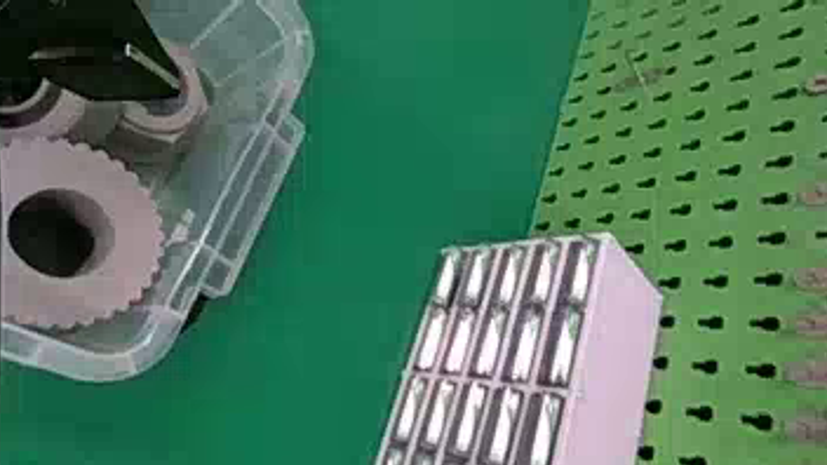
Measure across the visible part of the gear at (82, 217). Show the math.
Physical size ≈ 10.0 cm
Opposite edges: (82, 146), (82, 322)
Size in the image = 322 - 146 = 176 px
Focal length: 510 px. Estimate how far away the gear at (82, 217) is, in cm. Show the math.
Distance = focal length × physical size / size in the image = 510 × 10.0 / 176 = 29.0 cm
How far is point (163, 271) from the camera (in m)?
0.321
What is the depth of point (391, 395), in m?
0.581
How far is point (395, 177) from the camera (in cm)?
59.5
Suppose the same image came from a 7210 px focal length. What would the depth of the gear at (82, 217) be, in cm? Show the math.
Distance = focal length × physical size / size in the image = 7210 × 10.0 / 176 = 409.7 cm
